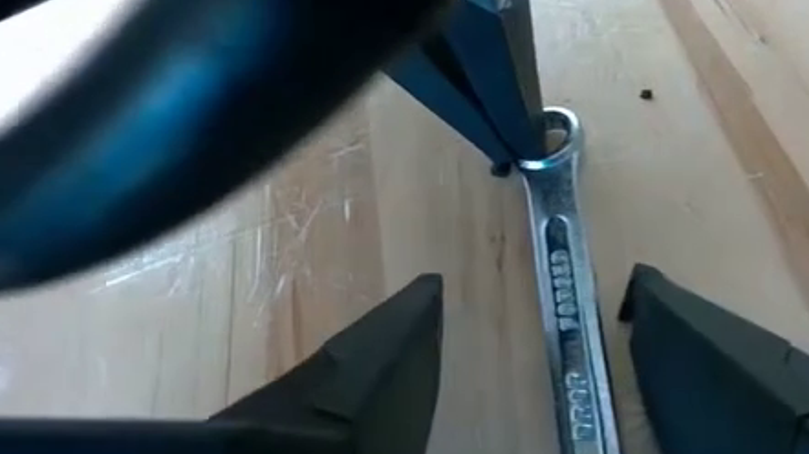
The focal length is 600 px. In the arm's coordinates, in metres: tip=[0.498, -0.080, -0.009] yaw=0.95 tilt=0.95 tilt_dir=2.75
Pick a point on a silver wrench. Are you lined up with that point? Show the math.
Silver wrench: at (570, 343)
Where the gripper would land if lowered straight down: (545, 300)
Error right in the picture ≈ 0.005 m
Error up in the picture ≈ -0.010 m
Picture right, in the arm's axes = (cos(yaw), sin(yaw)) = (cos(0.95), sin(0.95)) = (0.582, 0.813)
Picture up, in the arm's axes = (-sin(yaw), cos(yaw)) = (-0.813, 0.582)
Move = error right · picture right + error up · picture up = 0.005 · (0.582, 0.813) + (-0.010) · (-0.813, 0.582) = (0.011, -0.002) m
Target = tip + move = (0.498, -0.080) + (0.011, -0.002) = (0.509, -0.082) m
Length of the move = √(0.011² + (-0.002)²) = 0.011 m
Lined up (within 0.02 m)? 0.011 < 0.02, so yes
